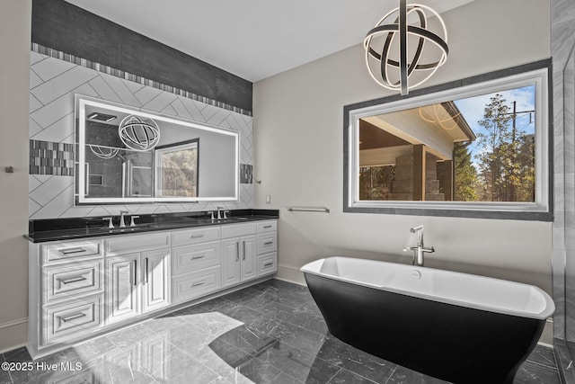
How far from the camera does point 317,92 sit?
3.68 m

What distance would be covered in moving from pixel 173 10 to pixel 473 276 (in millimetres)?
3483

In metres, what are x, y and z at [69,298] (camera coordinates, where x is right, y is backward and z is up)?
(-1.62, -2.18, -0.79)

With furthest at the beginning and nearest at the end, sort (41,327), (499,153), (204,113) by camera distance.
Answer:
1. (204,113)
2. (499,153)
3. (41,327)

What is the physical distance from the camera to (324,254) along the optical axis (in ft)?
11.8

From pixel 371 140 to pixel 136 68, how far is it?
265 cm

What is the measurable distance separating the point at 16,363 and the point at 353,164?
131 inches

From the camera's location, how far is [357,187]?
11.2ft

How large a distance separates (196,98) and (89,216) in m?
1.81

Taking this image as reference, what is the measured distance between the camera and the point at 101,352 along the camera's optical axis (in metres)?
2.13

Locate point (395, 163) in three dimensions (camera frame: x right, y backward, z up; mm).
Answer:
(1181, -3197, 314)

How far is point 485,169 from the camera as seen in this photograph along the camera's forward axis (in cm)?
263

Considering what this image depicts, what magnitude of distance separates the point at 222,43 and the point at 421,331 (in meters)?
3.35

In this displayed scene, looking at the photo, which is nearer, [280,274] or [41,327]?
[41,327]

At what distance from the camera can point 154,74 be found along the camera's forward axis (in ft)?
10.6

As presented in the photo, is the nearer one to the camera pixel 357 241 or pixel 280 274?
pixel 357 241

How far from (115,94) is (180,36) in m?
0.94

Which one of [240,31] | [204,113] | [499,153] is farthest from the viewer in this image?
[204,113]

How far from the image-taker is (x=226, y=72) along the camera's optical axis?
158 inches

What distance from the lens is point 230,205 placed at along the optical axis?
4047 millimetres

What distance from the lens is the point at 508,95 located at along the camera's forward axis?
99.2 inches

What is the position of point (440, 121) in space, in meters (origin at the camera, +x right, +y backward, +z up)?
(1.50, -2.87, 0.69)

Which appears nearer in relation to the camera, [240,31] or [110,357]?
[110,357]
